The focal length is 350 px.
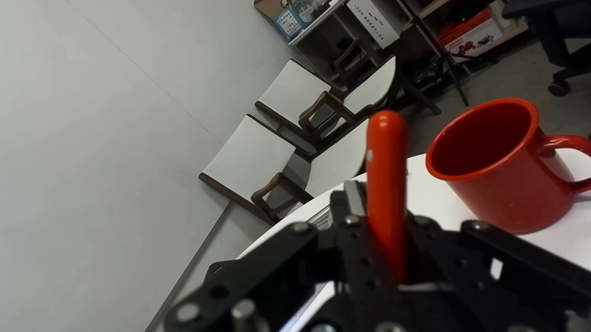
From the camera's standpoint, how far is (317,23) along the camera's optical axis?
7.404 ft

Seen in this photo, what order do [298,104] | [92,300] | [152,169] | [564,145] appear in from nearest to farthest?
[564,145], [92,300], [152,169], [298,104]

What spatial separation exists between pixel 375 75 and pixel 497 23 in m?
0.725

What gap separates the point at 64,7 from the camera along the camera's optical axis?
149.0cm

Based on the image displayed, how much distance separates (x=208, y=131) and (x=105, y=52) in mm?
570

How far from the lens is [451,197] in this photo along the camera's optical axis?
381 millimetres

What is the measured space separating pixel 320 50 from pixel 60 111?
188.5 cm

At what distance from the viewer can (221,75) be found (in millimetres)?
1987

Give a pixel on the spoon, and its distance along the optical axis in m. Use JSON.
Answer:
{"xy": [386, 159], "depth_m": 0.116}

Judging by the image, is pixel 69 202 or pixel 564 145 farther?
pixel 69 202

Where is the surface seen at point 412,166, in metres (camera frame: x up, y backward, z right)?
(-0.001, -0.477, 0.159)

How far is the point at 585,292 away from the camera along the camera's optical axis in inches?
3.71

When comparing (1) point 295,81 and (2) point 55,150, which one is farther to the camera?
(1) point 295,81

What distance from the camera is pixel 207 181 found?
5.313 ft

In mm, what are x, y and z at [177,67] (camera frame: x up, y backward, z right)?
(508, -1798, -605)

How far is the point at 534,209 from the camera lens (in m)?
0.272

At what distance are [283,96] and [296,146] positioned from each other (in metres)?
0.382

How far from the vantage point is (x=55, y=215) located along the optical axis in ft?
4.027
